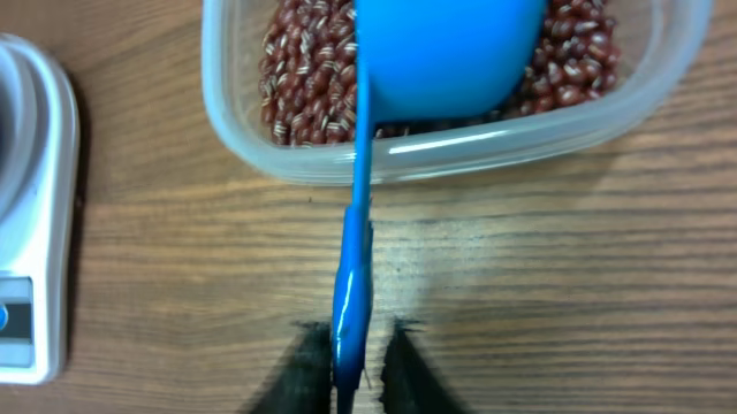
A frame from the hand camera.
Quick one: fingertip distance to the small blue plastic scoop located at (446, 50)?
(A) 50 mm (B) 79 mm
B
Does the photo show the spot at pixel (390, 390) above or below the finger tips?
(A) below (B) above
A
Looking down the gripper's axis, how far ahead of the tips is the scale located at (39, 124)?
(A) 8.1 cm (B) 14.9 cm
B
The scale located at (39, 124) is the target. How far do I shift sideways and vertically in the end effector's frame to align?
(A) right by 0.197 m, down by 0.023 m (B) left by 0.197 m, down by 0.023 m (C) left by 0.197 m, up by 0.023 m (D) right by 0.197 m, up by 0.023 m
C
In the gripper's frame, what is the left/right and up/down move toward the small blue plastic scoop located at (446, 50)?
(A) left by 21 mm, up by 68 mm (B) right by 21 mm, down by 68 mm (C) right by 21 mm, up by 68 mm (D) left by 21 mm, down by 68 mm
C
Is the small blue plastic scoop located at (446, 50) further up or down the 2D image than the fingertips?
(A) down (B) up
B
